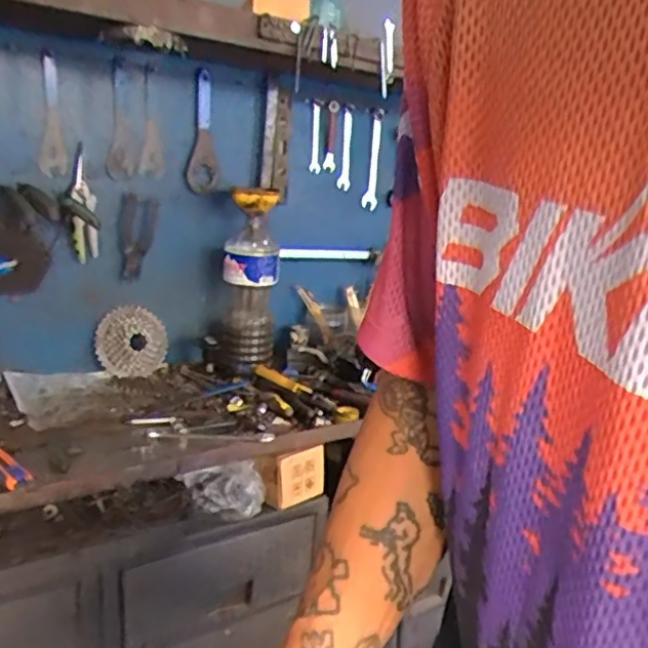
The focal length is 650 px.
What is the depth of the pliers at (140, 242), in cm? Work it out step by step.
Opposite edges: (136, 195), (122, 280)
Actual span parallel to the image plane: about 15.5 cm
Apparent span = sqrt((136 - 122)^2 + (280 - 195)^2) = 86 px
Depth = focal length * actual span / apparent span = 650 * 15.5 / 86 = 117.2 cm
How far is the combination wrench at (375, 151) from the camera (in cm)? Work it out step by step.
Opposite edges: (375, 110), (368, 211)
Actual span parallel to the image plane: about 22.8 cm
Apparent span = sqrt((375 - 368)^2 + (211 - 110)^2) = 101 px
Depth = focal length * actual span / apparent span = 650 * 22.8 / 101 = 146.7 cm
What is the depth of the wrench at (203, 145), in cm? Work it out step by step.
Opposite edges: (202, 68), (201, 194)
Actual span parallel to the image plane: about 23.5 cm
Apparent span = sqrt((202 - 201)^2 + (194 - 68)^2) = 126 px
Depth = focal length * actual span / apparent span = 650 * 23.5 / 126 = 121.2 cm
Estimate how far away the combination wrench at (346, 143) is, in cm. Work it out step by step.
Opposite edges: (346, 106), (343, 191)
Actual span parallel to the image plane: about 18.3 cm
Apparent span = sqrt((346 - 343)^2 + (191 - 106)^2) = 85 px
Depth = focal length * actual span / apparent span = 650 * 18.3 / 85 = 139.9 cm
